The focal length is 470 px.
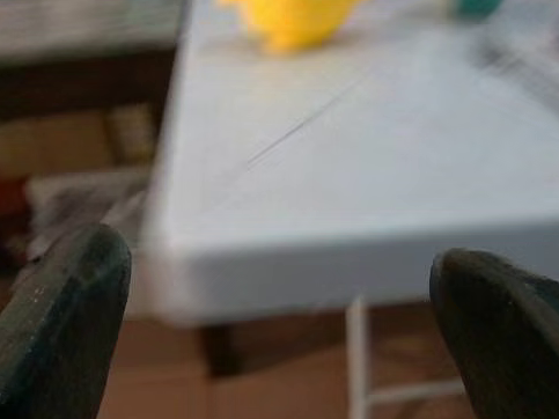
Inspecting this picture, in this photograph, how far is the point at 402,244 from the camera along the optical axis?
20.4 centimetres

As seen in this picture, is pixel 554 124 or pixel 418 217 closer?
pixel 418 217

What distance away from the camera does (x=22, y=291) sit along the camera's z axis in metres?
0.07

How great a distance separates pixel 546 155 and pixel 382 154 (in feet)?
0.27

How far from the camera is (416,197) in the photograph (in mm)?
222

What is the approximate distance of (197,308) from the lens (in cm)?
21.2

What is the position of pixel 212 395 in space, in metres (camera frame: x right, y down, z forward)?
(-0.138, 0.383, 0.951)

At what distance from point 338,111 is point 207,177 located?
0.11m

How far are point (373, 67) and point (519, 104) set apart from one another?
118mm

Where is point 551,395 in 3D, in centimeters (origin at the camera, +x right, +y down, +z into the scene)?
(3.7, 2.6, 6.6)

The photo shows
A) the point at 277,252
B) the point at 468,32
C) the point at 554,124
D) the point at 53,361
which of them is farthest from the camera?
the point at 468,32

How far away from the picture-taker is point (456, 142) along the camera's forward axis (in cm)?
26.5

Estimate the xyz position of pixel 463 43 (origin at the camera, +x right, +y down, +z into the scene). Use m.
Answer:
(0.157, -0.142, 0.417)

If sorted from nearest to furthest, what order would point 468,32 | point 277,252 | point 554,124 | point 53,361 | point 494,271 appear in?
point 53,361 → point 494,271 → point 277,252 → point 554,124 → point 468,32

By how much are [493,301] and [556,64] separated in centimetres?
34.5

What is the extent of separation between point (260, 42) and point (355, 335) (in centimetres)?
49.1

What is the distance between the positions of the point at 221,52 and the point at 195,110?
14.1cm

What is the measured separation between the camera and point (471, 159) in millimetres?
249

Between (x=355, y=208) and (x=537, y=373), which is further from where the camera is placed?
(x=355, y=208)

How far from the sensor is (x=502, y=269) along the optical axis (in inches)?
3.30

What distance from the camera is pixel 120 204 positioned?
1052mm

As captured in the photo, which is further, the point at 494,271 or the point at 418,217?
the point at 418,217

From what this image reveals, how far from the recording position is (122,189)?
3.613 feet
